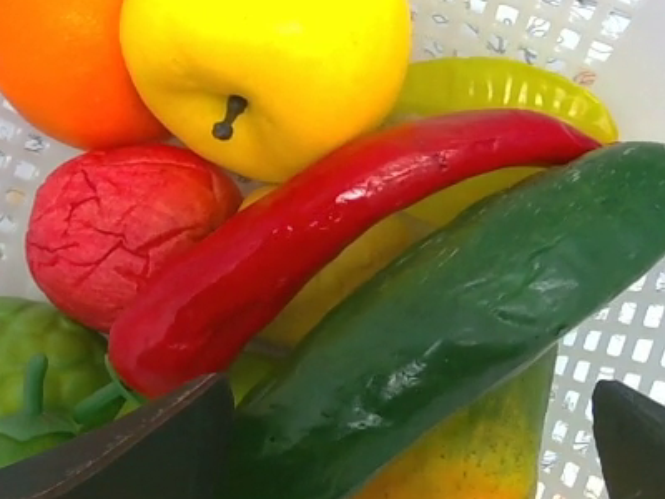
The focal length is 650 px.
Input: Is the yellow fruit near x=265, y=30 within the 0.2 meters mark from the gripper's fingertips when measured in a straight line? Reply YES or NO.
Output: YES
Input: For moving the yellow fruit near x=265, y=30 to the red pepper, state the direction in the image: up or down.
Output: Down
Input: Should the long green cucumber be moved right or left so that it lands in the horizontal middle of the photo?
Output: Left
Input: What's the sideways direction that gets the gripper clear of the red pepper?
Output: Right
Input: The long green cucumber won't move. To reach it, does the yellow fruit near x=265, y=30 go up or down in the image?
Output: Down
